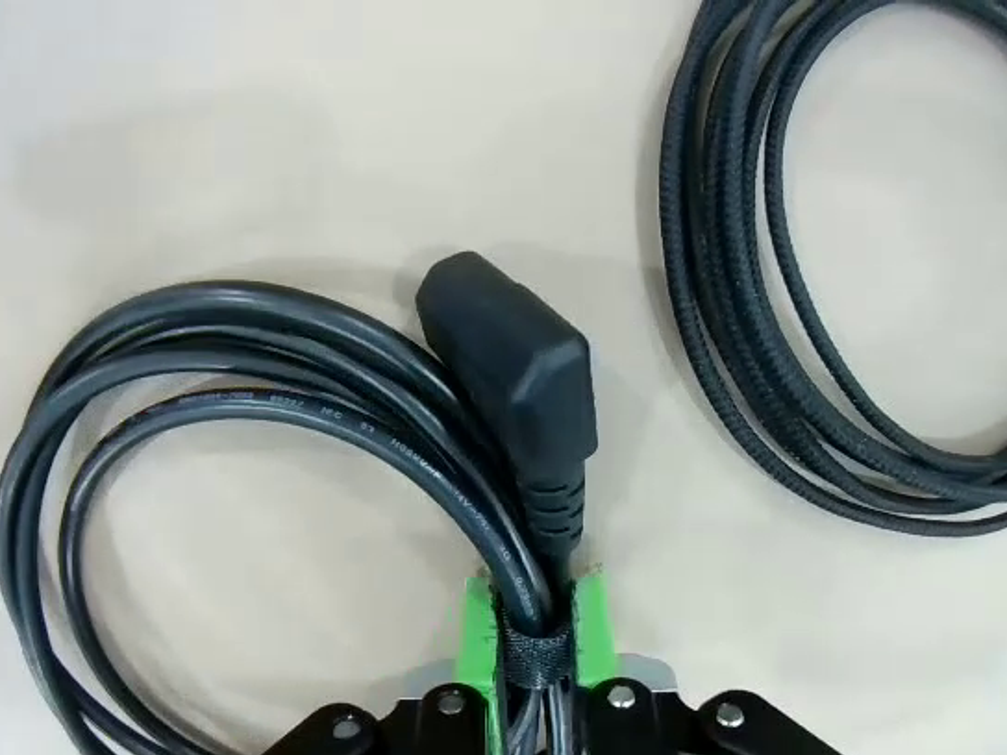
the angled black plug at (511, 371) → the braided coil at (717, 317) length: 5.2 centimetres
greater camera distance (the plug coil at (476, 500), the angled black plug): the plug coil
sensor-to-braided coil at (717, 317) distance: 13.1 centimetres
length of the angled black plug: 4.9 centimetres
